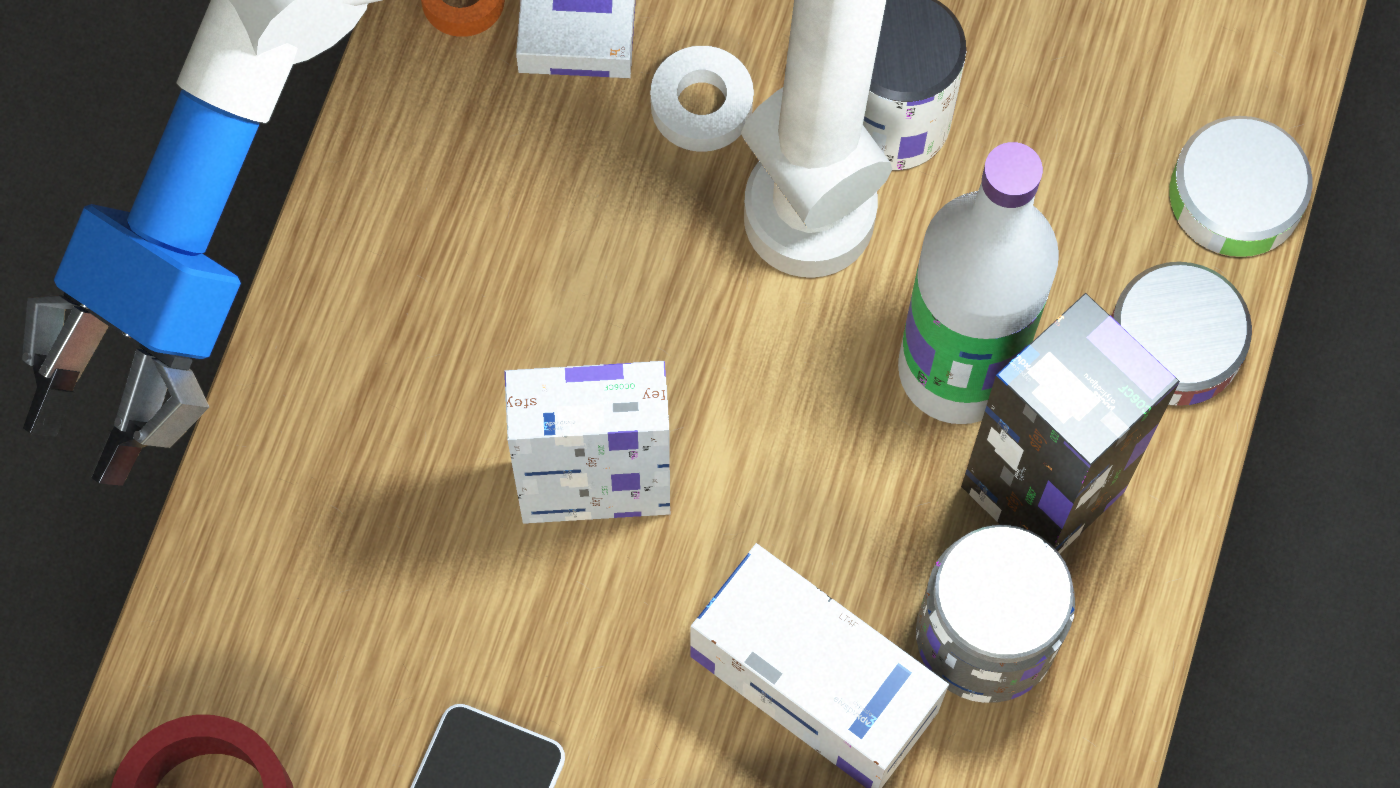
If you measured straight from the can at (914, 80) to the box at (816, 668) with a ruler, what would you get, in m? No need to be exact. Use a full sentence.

The actual distance between the can at (914, 80) and the box at (816, 668) is close to 0.4 m.

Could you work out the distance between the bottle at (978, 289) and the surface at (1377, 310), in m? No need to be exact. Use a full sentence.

Between the bottle at (978, 289) and the surface at (1377, 310), the distance is 1.1 m.

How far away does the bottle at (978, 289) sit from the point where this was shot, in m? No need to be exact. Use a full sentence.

From where the picture was taken, the bottle at (978, 289) is about 1.5 m away.

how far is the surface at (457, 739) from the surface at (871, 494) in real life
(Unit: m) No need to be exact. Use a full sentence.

The actual distance between the surface at (871, 494) and the surface at (457, 739) is close to 0.3 m.

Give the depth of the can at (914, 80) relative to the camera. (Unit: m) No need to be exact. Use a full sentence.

The range from the camera to the can at (914, 80) is 1.7 m.

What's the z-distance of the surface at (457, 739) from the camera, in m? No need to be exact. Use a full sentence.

The z-distance from the camera to the surface at (457, 739) is 1.7 m.

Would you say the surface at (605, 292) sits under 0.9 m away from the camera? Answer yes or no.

no

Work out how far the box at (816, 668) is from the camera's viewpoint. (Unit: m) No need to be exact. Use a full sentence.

Seen from the camera, the box at (816, 668) lies at a depth of 1.6 m.

